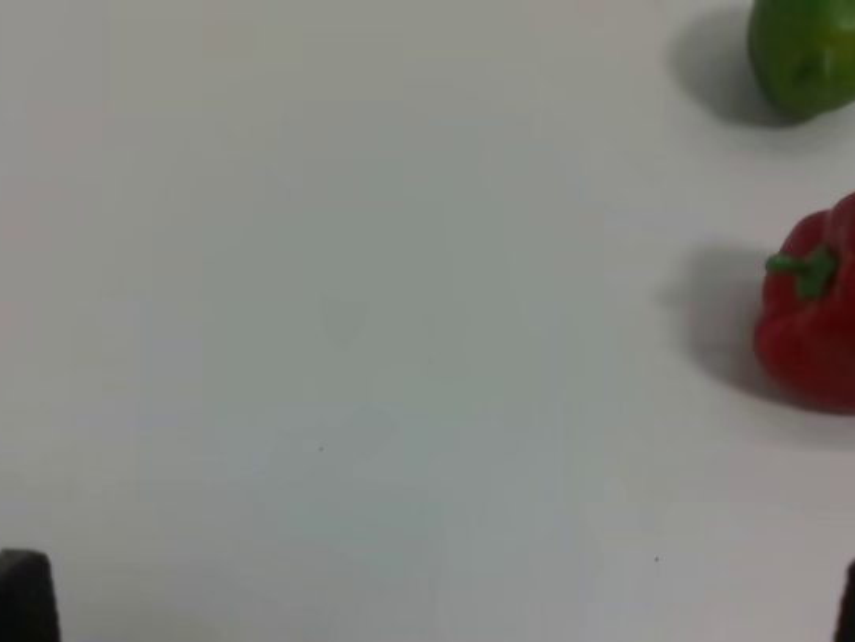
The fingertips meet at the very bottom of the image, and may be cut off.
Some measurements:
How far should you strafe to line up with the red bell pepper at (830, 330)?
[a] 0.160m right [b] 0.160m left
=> [a] 0.160m right
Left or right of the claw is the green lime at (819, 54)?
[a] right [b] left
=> [a] right
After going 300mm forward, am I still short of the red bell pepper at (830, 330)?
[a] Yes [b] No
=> [b] No
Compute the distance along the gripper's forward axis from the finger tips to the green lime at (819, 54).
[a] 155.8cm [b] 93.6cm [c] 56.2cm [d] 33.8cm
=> [d] 33.8cm
